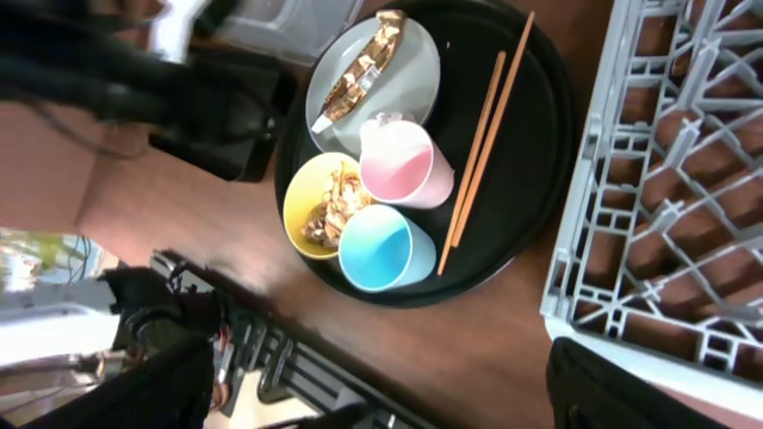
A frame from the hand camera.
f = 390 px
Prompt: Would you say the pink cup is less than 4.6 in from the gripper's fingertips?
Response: no

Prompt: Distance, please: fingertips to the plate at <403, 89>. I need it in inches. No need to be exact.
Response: 16 in

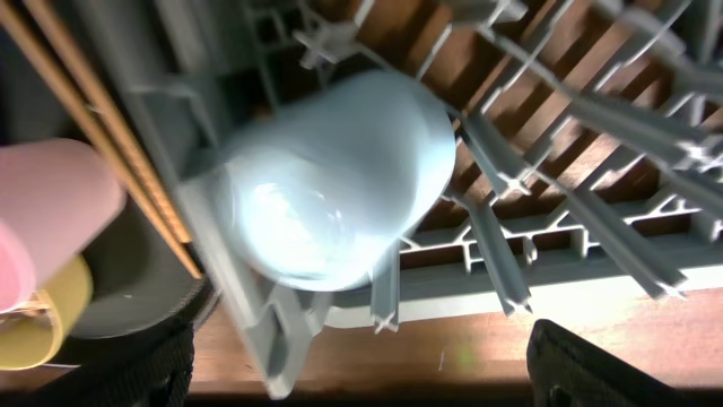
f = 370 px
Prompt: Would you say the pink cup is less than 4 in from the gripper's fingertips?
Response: no

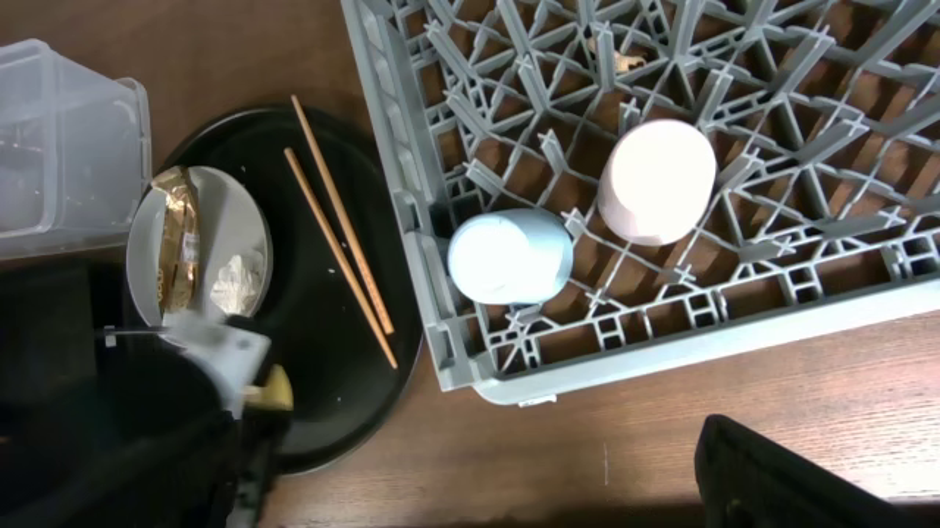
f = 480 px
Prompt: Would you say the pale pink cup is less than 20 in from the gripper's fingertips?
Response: yes

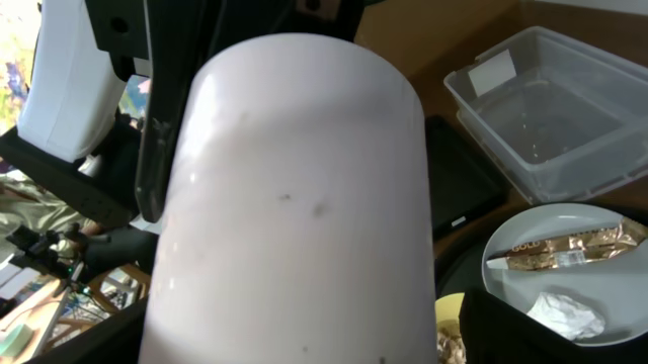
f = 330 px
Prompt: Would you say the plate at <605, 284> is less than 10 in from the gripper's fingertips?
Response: no

